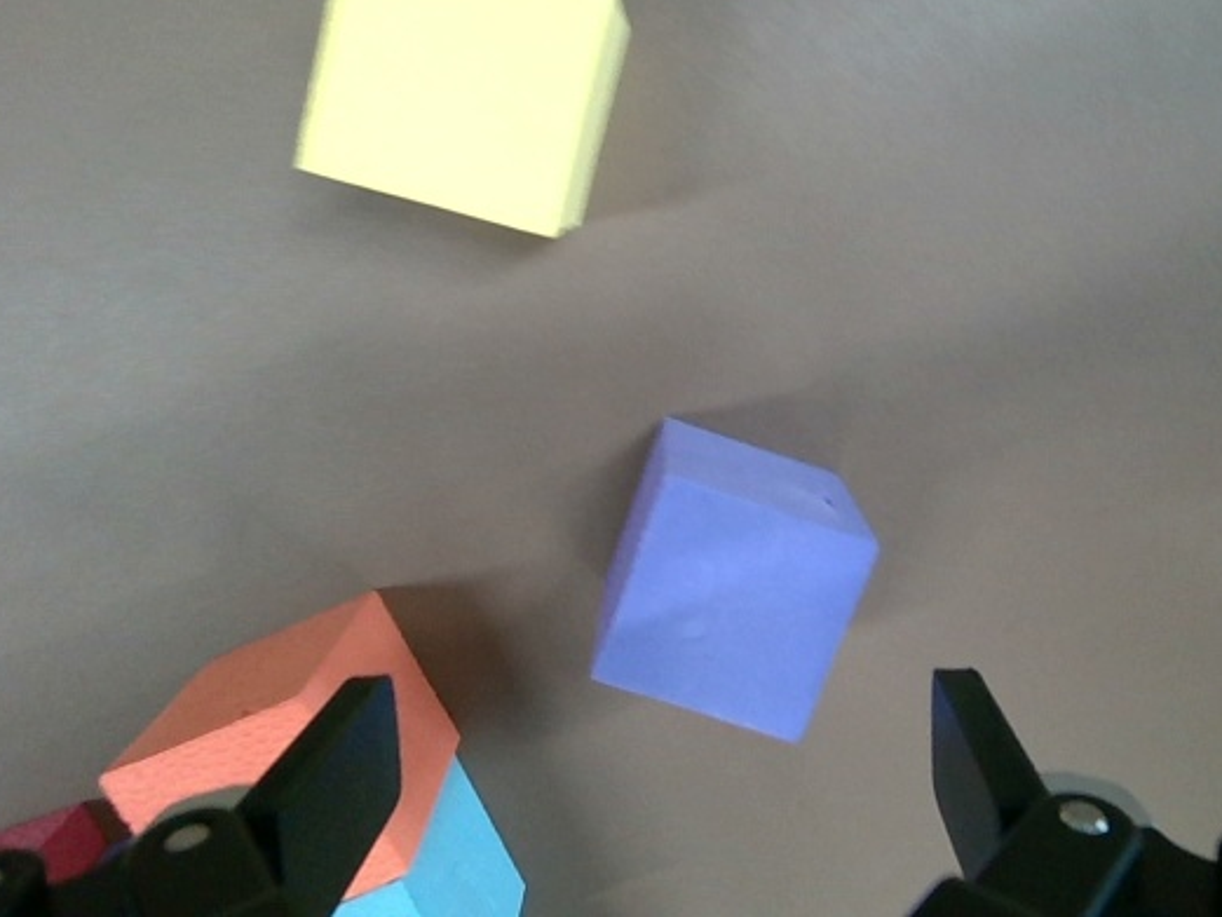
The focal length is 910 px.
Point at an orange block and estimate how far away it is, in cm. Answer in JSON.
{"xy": [254, 700], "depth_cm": 24.0}
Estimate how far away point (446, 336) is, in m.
0.28
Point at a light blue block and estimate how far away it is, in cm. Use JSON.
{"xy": [463, 875], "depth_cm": 27.8}
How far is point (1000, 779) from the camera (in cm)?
11.5
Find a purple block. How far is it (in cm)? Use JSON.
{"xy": [749, 547], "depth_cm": 23.4}
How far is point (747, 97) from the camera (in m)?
0.27
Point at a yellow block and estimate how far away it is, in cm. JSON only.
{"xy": [467, 66], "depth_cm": 20.5}
